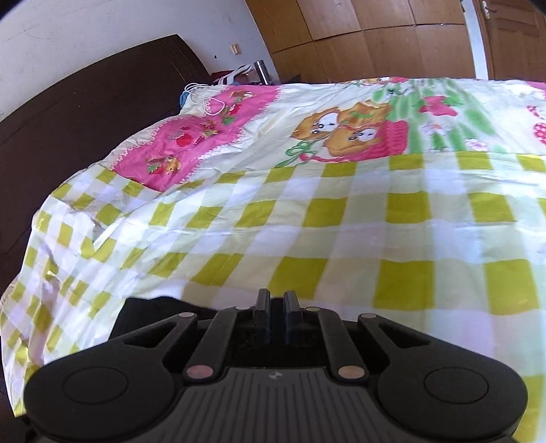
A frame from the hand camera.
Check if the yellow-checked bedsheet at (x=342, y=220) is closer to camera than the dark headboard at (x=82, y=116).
yes
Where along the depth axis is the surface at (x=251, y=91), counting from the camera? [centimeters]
roughly 105.1 centimeters
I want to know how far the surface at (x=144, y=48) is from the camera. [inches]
roughly 36.9 inches
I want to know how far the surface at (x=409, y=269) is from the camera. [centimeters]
roughly 20.8 centimeters
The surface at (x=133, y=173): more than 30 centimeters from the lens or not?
yes
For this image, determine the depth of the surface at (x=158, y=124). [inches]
roughly 31.3 inches
